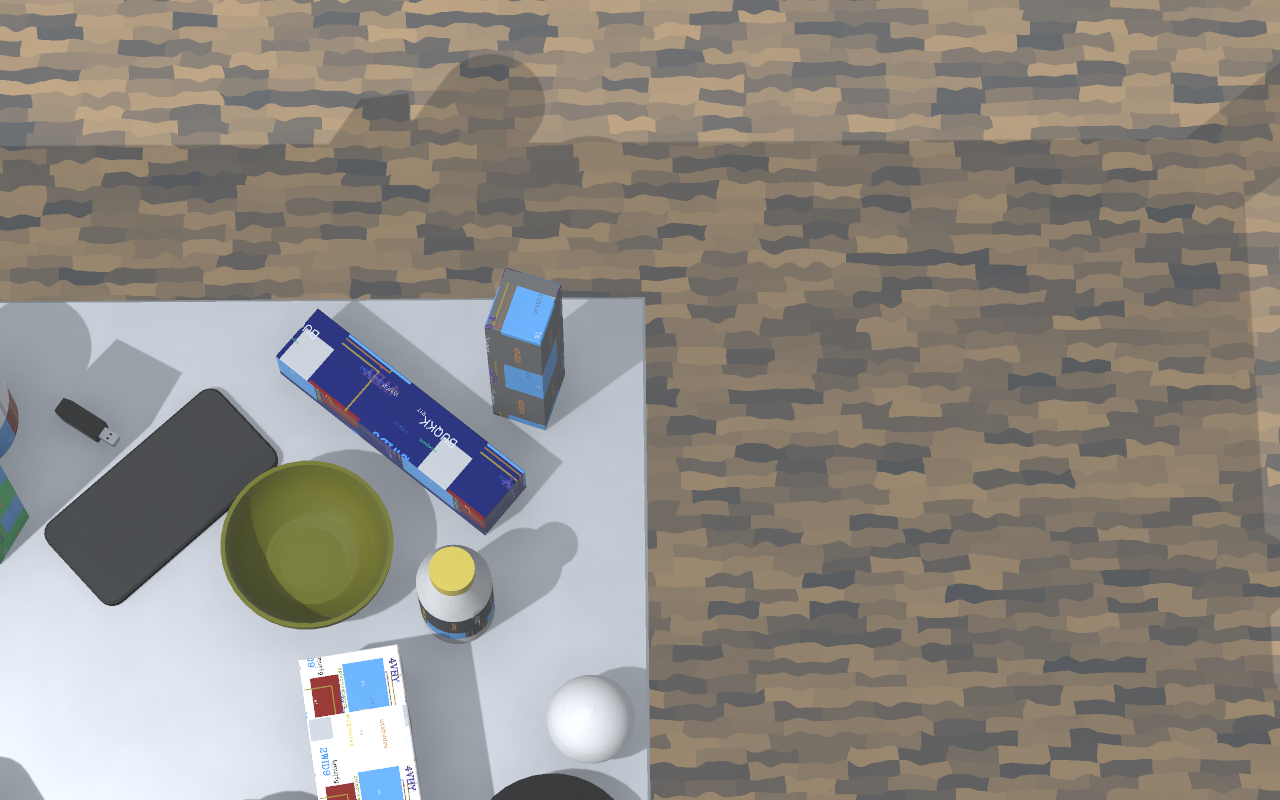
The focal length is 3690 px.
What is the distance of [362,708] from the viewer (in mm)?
2405

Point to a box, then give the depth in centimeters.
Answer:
(401, 421), 249.8 centimeters

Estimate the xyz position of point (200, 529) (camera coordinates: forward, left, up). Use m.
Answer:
(2.509, 0.299, -0.088)

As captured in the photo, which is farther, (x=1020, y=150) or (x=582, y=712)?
(x=1020, y=150)

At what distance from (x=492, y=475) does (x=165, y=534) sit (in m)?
0.23

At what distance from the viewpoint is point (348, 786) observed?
94.07 inches

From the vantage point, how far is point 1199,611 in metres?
3.43

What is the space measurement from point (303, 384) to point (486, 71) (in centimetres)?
110.3

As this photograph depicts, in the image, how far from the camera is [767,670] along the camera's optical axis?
3406 mm

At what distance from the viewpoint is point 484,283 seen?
3516mm

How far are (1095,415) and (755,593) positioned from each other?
36.6 centimetres

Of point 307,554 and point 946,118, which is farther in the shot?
point 946,118

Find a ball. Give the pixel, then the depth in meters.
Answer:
(591, 719), 2.420 meters

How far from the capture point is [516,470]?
8.163 feet

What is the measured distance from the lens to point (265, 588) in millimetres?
2495

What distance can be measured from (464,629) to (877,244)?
3.829ft

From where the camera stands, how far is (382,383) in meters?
2.51

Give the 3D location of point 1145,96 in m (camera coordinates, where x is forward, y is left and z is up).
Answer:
(3.578, -0.490, 0.294)
